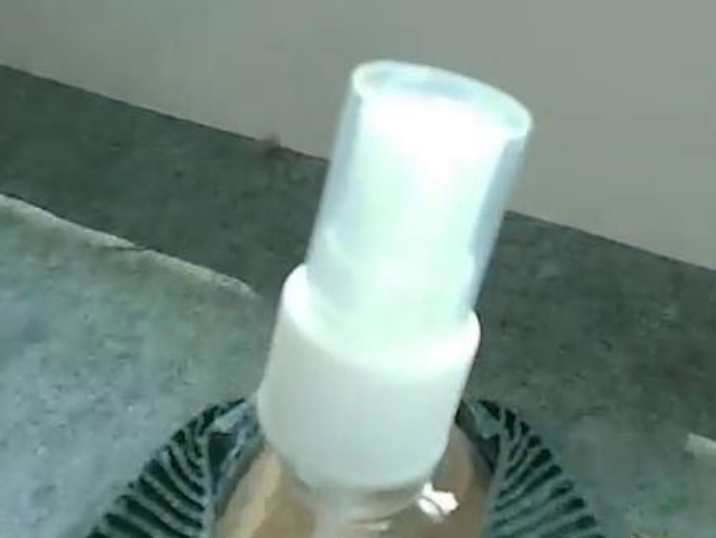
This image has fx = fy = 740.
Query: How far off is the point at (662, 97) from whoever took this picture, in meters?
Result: Roughly 0.295 m.
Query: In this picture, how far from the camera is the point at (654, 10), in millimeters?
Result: Roughly 275 mm.
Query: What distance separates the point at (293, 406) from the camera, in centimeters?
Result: Roughly 10.6 cm.
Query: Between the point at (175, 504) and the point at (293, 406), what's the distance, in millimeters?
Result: Roughly 21 mm.
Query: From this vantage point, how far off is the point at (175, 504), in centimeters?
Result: Roughly 9.4 cm.
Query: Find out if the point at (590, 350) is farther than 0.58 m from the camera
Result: No.
